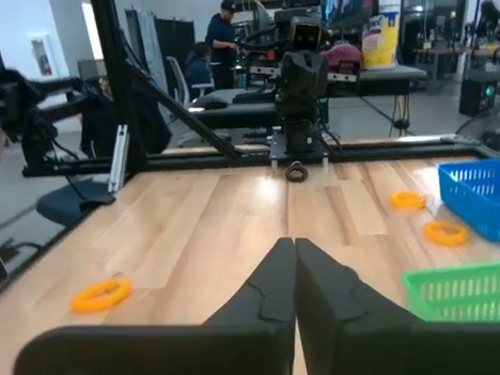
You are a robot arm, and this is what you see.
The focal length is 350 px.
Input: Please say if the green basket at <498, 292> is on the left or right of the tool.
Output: right
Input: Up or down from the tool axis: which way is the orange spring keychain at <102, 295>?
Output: down
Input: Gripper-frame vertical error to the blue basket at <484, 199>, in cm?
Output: 9.4 cm down
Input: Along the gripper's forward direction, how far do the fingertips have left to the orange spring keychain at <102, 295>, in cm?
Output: around 22.2 cm
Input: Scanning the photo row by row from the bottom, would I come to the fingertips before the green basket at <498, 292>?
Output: no
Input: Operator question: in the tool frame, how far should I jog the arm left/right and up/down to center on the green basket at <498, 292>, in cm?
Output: 19.4 cm to the right; 12.8 cm down
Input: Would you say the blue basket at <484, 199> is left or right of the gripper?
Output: right
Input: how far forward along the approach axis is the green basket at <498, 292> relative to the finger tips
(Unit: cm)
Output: around 15.3 cm
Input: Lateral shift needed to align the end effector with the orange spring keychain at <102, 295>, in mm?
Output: 188 mm to the left
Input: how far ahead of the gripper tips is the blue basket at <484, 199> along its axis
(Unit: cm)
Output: around 28.6 cm
